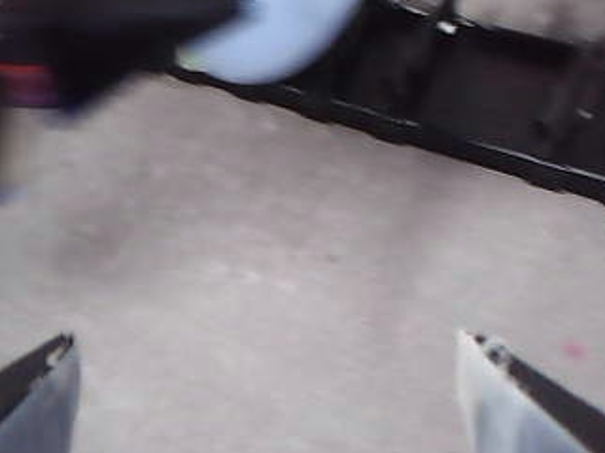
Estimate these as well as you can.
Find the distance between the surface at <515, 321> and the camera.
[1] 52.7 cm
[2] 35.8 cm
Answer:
[1] 52.7 cm
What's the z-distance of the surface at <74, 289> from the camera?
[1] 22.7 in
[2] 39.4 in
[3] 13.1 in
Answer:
[1] 22.7 in
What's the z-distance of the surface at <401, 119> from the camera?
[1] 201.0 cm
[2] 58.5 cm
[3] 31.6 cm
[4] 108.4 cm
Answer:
[2] 58.5 cm
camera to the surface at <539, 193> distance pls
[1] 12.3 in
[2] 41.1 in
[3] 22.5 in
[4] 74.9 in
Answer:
[3] 22.5 in
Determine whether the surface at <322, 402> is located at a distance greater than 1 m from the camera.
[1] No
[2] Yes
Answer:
[1] No
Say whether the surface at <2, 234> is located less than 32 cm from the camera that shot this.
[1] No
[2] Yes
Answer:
[1] No
